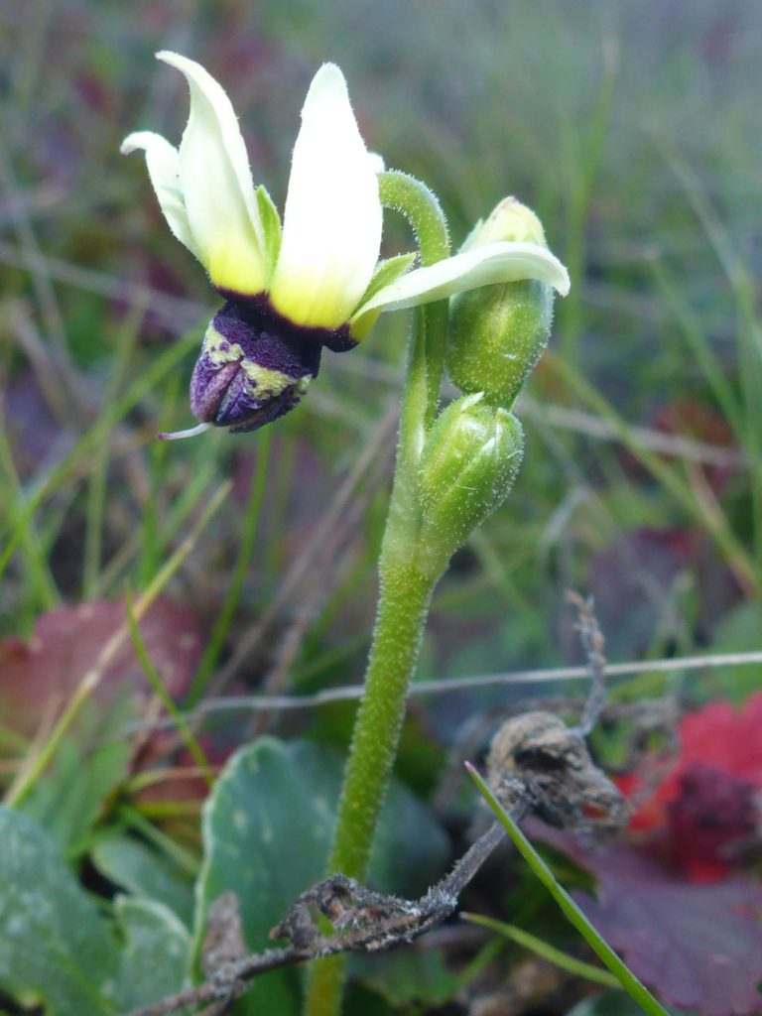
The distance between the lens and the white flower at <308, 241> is 2.3 in.
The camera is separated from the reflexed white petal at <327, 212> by 2.3 in.
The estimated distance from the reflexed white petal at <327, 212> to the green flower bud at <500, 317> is 0.4 in.
